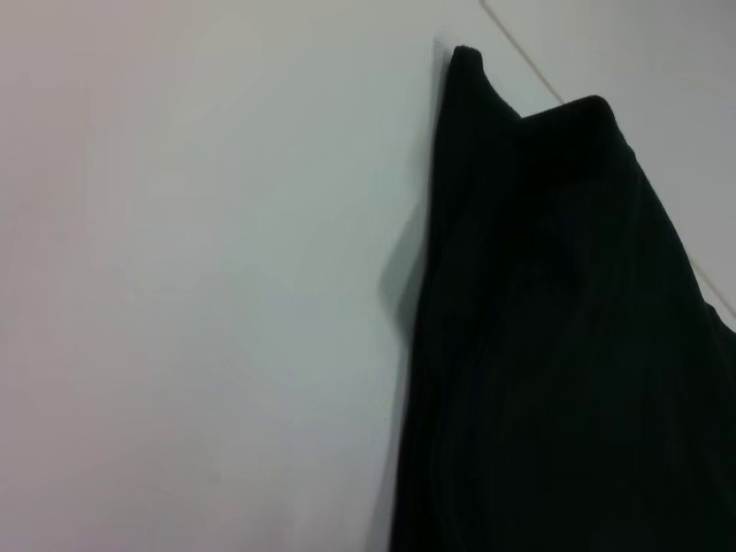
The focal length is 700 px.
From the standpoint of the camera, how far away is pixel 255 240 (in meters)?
0.182

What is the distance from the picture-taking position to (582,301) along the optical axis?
8.65 inches

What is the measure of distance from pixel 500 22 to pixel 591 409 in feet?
0.610

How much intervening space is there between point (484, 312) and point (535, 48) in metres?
0.188

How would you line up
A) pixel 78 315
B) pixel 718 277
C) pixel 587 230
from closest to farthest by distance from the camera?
1. pixel 78 315
2. pixel 587 230
3. pixel 718 277

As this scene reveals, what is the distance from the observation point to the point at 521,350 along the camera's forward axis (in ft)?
0.689

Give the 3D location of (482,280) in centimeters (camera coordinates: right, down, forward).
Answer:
(3.9, 0.0, 22.2)

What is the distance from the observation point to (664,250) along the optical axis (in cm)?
27.7

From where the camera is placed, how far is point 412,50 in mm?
265

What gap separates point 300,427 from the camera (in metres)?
0.174

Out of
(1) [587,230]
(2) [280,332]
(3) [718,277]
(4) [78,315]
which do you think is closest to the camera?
(4) [78,315]

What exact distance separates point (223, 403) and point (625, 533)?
157mm

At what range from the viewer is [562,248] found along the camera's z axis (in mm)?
222

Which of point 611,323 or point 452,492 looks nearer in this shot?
point 452,492

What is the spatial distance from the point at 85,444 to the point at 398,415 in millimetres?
90

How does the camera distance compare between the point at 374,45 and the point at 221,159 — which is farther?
the point at 374,45

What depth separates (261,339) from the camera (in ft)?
0.569

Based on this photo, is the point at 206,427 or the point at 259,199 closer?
the point at 206,427

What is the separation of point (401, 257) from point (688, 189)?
1.013 ft

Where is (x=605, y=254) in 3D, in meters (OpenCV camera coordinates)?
(0.080, -0.008, 0.230)

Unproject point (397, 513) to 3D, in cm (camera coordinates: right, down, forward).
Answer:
(1.0, 6.2, 18.8)

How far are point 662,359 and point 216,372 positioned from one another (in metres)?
0.196

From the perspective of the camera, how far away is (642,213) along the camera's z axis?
10.18 inches
